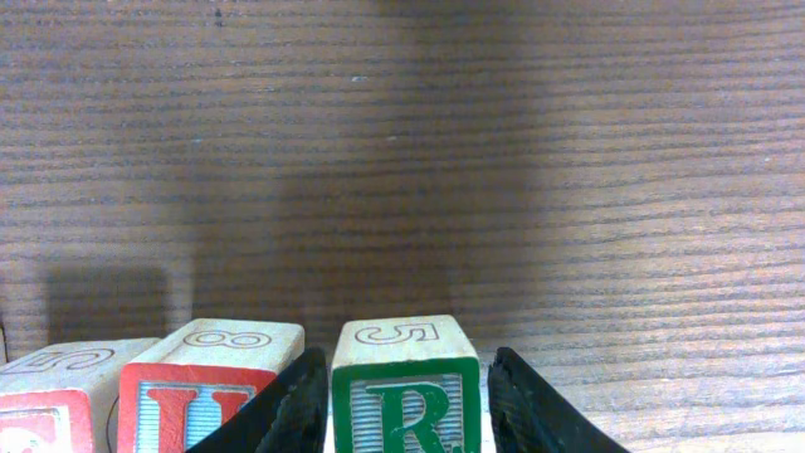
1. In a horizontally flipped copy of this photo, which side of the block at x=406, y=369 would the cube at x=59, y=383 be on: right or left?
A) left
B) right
B
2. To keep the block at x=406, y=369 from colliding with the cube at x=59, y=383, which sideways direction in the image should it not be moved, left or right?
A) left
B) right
A
